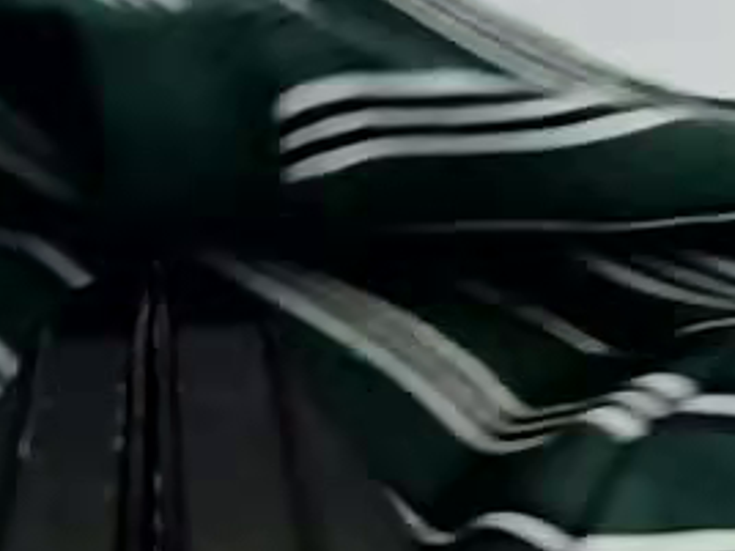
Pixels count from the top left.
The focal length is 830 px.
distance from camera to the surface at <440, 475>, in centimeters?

9.4

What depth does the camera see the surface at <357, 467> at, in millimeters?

67

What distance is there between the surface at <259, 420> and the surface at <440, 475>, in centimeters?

3.3

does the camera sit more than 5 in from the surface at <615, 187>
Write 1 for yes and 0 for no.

0

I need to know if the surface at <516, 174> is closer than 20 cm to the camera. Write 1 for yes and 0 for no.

1

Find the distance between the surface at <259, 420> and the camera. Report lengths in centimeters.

6.6

